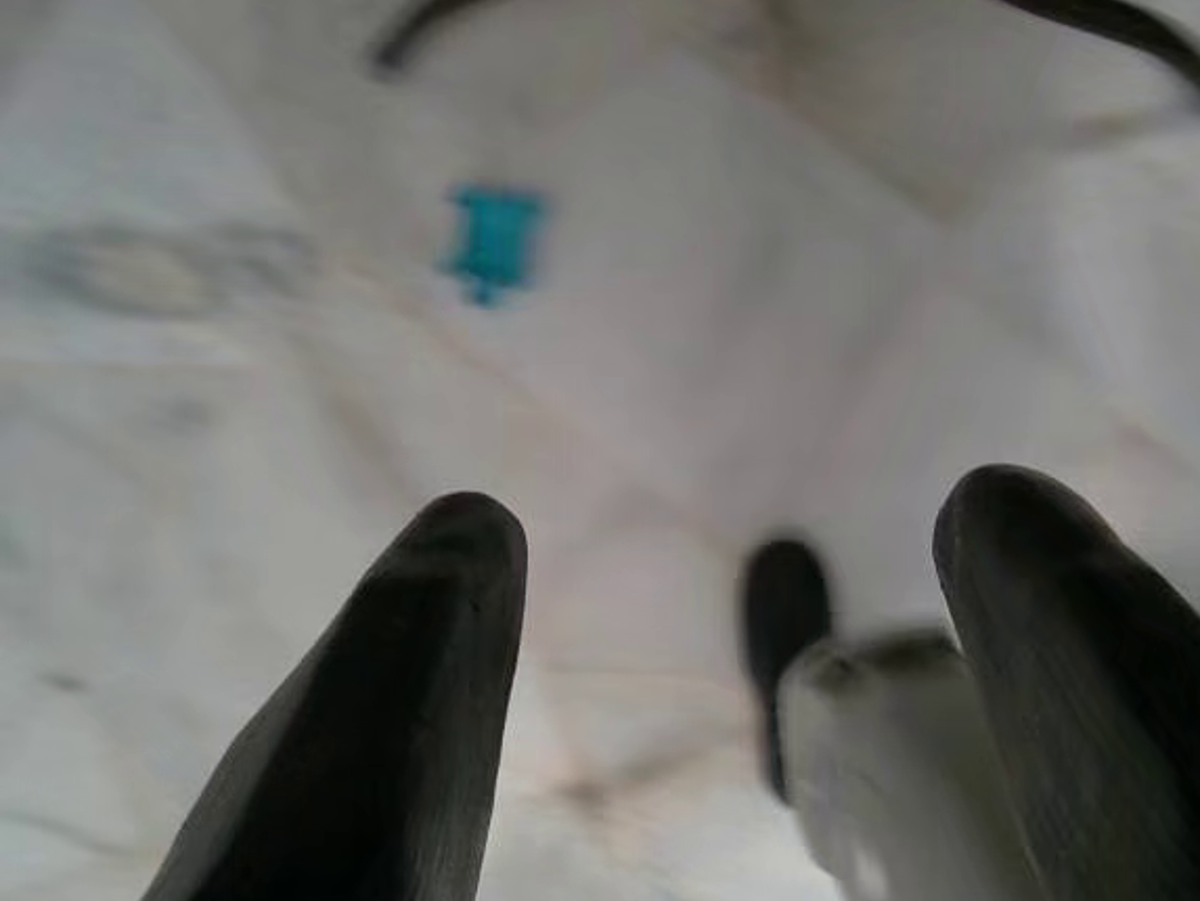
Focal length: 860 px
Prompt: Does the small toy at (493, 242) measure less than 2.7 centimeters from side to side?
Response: no

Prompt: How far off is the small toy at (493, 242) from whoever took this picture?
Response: The camera is 63.1 centimeters from the small toy at (493, 242).

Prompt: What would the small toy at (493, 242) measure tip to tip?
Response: Approximately 9.2 centimeters.

